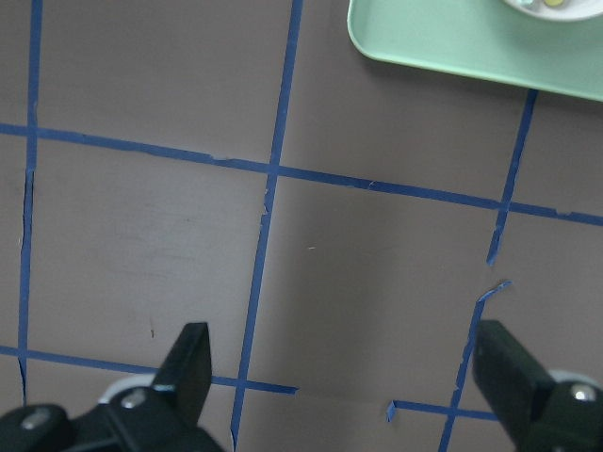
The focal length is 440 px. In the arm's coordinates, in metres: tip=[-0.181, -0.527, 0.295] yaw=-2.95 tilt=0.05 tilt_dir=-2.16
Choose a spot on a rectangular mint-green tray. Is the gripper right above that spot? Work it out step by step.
Rectangular mint-green tray: pixel (484, 40)
Spot straight below the gripper: (316, 215)
Offset right in the image ≈ 0.161 m
Offset up in the image ≈ 0.163 m
Image right, in the arm's axes = (cos(yaw), sin(yaw)) = (cos(-2.95), sin(-2.95)) = (-0.982, -0.190)
Image up, in the arm's axes = (-sin(yaw), cos(yaw)) = (0.190, -0.982)
Move = offset right * image right + offset up * image up = 0.161 * (-0.982, -0.190) + 0.163 * (0.190, -0.982) = (-0.127, -0.191) m
Target = tip + move = (-0.181, -0.527) + (-0.127, -0.191) = (-0.308, -0.718) m
Distance to move = sqrt((-0.127)^2 + (-0.191)^2) = 0.229 m
Lined up (within 0.02 m)? 0.229 >= 0.02, so no
